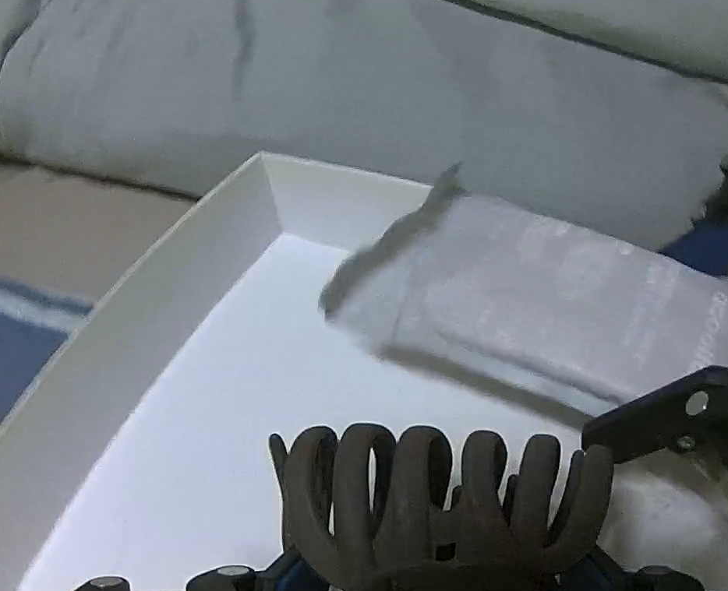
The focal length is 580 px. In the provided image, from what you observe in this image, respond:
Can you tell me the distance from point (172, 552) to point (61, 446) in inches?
2.50

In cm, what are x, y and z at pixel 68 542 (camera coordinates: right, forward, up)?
(-12.4, 20.0, -9.2)

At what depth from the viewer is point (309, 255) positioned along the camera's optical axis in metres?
0.290

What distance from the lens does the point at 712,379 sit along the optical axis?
0.405 feet

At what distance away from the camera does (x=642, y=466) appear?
7.31 inches

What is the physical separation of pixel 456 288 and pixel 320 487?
0.092 meters

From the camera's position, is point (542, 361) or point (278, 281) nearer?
point (542, 361)

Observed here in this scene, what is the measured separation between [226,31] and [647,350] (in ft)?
0.851

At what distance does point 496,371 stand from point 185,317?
0.145 metres

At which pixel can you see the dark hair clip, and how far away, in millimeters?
[447,543], 112 millimeters

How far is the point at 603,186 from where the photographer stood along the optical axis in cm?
22.8

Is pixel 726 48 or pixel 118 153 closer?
pixel 726 48

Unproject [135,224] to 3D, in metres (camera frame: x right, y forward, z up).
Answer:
(-0.143, 0.345, 0.049)

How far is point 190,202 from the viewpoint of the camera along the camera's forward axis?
13.77 inches

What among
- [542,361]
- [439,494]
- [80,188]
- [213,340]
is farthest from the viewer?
[80,188]

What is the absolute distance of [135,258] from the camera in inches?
12.81

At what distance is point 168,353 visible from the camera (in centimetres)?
25.2

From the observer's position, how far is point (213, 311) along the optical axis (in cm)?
27.2
